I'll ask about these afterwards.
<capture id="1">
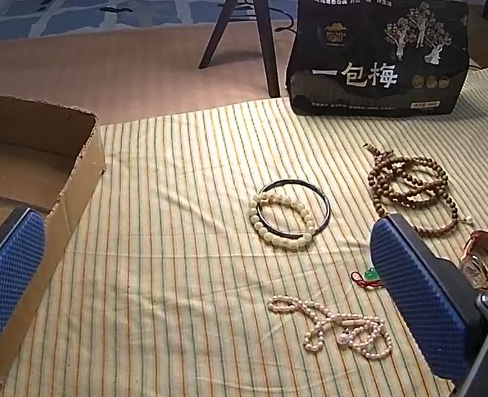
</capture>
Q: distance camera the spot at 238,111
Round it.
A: ~0.47 m
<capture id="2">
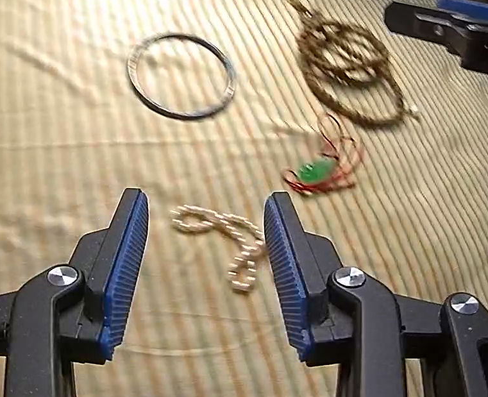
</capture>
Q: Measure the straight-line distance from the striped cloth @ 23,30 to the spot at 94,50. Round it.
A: ~0.05 m
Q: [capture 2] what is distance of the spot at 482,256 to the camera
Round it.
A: ~0.28 m
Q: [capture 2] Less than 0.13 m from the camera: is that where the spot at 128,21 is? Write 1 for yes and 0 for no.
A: 0
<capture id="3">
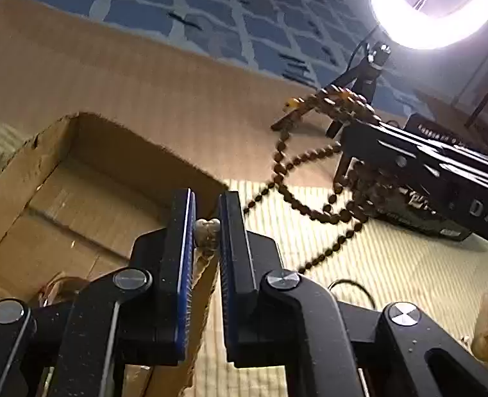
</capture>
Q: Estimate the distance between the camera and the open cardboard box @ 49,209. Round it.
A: ~0.32 m
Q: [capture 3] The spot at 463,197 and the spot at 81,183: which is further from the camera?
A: the spot at 81,183
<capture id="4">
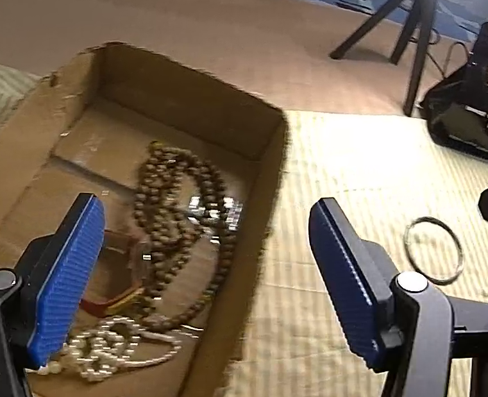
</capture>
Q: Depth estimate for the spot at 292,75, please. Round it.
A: ~0.44 m
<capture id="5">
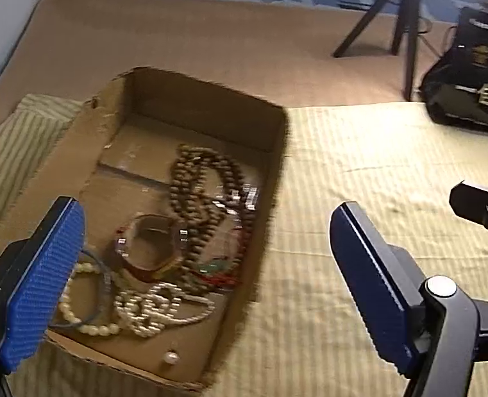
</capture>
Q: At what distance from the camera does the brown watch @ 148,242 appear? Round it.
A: ~0.32 m
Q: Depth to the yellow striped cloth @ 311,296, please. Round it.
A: ~0.32 m
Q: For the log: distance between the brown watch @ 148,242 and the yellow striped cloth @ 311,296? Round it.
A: ~0.14 m
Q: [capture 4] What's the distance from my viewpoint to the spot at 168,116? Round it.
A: ~0.33 m
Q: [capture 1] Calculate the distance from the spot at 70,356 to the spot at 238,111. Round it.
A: ~0.33 m
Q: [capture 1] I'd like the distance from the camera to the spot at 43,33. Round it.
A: ~0.64 m
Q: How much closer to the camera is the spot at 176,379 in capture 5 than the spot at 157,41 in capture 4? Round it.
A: 0.15 m
